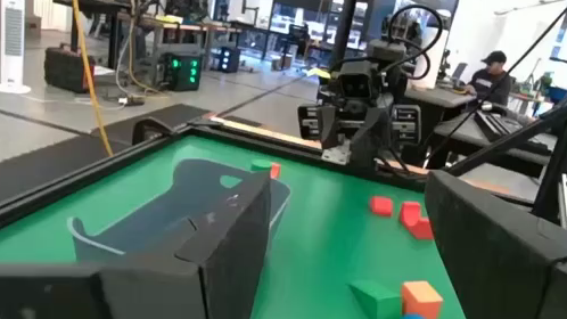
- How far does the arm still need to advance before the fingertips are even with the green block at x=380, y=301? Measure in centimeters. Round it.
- 19 cm
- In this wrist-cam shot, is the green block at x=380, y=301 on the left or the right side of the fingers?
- Right
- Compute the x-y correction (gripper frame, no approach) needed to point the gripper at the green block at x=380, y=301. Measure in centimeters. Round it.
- 6 cm to the right and 23 cm down
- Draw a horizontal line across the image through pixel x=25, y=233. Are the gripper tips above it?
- Yes
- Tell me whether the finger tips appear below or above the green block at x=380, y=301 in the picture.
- Above
